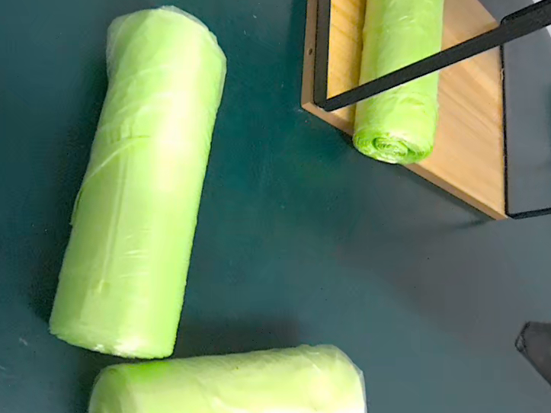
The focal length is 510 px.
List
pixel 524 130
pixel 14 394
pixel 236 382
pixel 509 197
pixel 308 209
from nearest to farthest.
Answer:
pixel 14 394 → pixel 236 382 → pixel 308 209 → pixel 509 197 → pixel 524 130

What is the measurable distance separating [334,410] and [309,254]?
103 millimetres

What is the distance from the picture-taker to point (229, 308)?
27.6cm

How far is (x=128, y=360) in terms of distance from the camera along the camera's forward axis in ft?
0.742

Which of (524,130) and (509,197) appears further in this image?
(524,130)

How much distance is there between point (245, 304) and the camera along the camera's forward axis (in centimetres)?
28.3

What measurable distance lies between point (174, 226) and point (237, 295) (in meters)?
0.080

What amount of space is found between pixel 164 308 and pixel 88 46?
0.406 ft

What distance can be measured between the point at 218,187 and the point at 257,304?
6.6 cm

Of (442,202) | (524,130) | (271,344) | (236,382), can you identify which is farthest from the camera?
(524,130)

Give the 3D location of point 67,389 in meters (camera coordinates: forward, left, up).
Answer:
(0.207, 0.089, -0.074)

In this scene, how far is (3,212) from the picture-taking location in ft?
0.668

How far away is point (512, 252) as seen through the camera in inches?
21.08

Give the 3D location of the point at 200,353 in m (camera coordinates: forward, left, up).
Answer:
(0.257, 0.039, -0.072)

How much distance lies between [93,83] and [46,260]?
0.082 meters

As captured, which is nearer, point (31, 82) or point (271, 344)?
point (31, 82)

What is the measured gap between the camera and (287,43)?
1.133 feet

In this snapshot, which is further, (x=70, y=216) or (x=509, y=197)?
(x=509, y=197)

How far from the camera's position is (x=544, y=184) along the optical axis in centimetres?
62.5

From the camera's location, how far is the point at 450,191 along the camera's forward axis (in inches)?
18.03

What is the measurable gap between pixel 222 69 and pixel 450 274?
0.283m

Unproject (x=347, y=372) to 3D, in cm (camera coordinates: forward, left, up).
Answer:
(26.3, -3.6, -8.2)

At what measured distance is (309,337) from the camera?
314 mm
